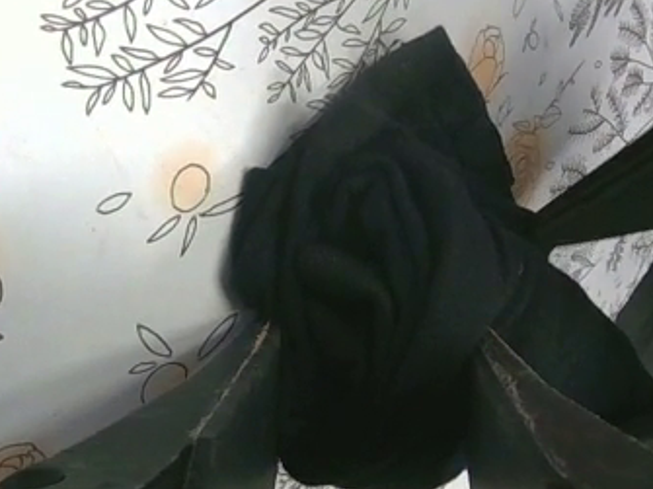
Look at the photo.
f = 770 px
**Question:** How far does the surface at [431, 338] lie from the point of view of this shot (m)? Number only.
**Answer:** 0.130

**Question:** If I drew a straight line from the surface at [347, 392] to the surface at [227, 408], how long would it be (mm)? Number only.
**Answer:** 43

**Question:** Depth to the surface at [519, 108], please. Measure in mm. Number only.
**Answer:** 206

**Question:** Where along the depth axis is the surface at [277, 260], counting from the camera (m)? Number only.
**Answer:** 0.140

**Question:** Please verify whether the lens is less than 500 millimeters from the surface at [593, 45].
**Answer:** Yep

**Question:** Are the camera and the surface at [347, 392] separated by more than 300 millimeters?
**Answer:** Nope

